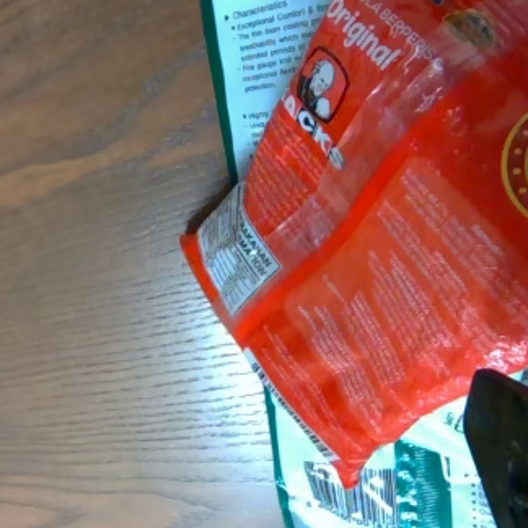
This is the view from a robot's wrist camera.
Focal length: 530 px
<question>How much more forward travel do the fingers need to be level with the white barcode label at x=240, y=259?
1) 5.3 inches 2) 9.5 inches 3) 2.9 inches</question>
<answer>3) 2.9 inches</answer>
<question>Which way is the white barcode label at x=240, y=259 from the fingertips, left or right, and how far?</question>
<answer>right 0.7 inches</answer>
